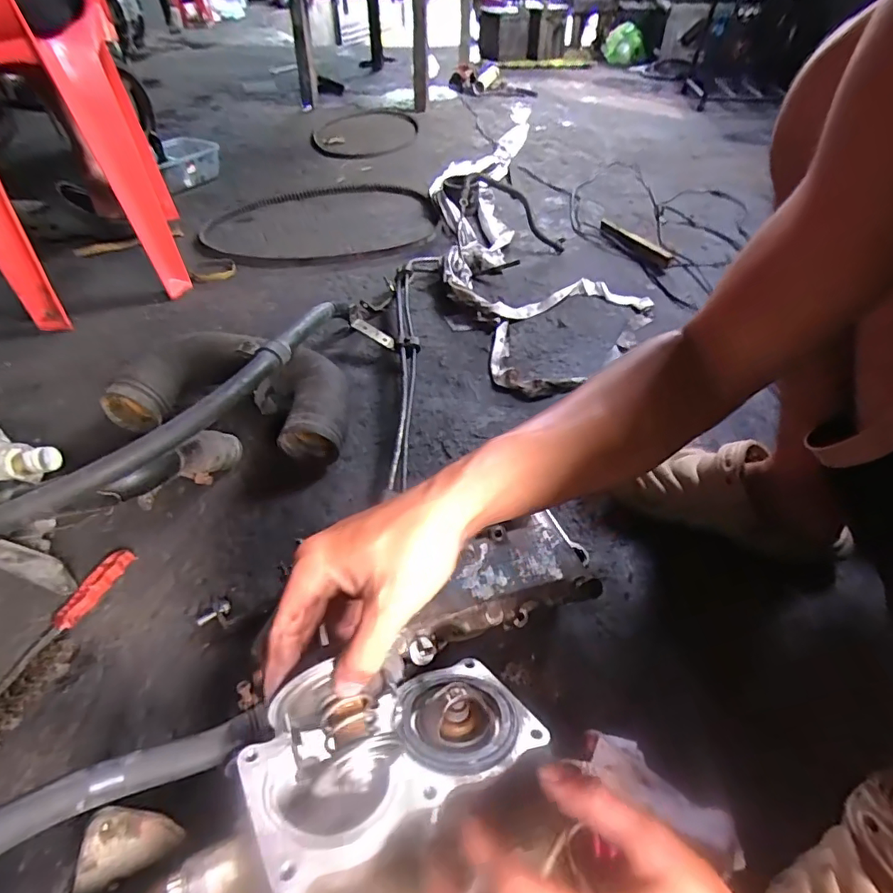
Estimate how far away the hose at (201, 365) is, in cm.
70.6
